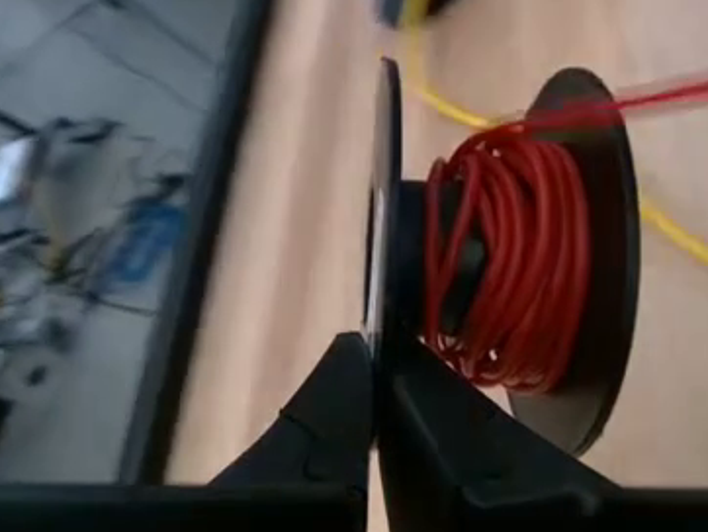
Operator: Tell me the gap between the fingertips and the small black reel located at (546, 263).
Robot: 1.3 in.
